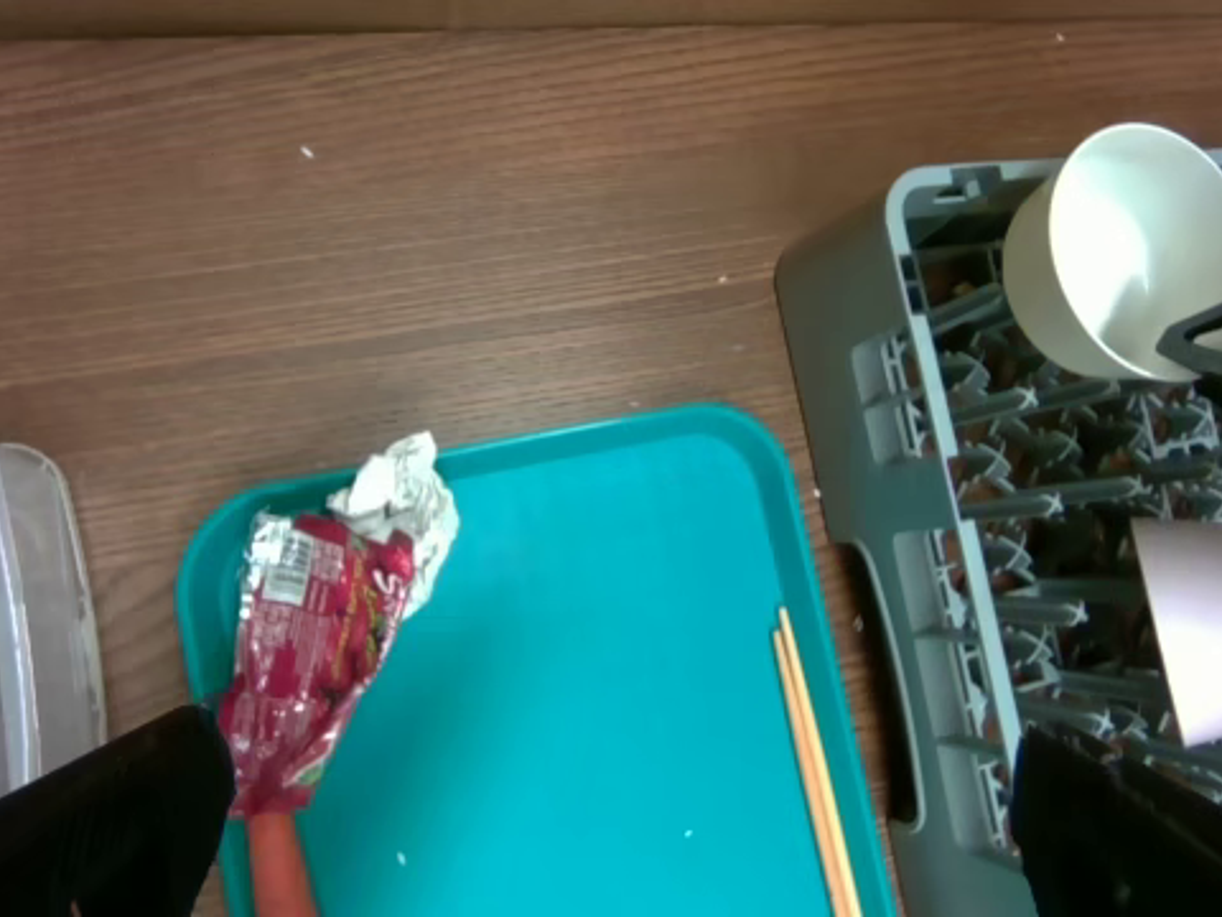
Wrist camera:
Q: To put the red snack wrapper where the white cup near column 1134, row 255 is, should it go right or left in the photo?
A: right
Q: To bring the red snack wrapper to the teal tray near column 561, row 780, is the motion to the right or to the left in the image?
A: right
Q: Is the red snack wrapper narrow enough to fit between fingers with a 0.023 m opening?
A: no
